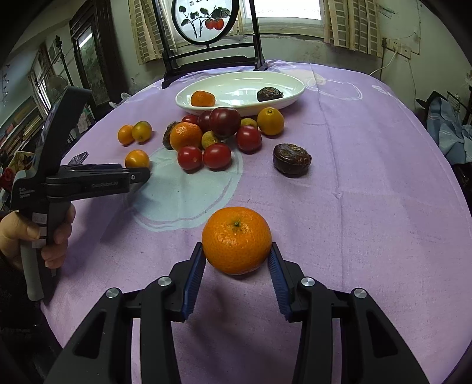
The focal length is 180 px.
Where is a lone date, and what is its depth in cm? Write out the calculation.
Location: (291, 159)
Endpoints: (272, 154), (309, 167)
Span in the image = sqrt((309 - 272)**2 + (167 - 154)**2) = 39 px
Actual span ~ 4.0 cm
Depth = focal length * actual span / span in the image = 180 * 4.0 / 39 = 18.5 cm
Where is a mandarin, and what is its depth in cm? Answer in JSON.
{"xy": [237, 240], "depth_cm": 9.6}
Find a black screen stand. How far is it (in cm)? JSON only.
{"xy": [212, 59], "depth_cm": 48.2}
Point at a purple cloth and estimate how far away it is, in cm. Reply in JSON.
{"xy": [369, 207], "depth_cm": 14.3}
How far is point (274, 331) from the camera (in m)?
0.10
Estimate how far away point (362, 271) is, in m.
0.11
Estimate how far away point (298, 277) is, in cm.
8.0
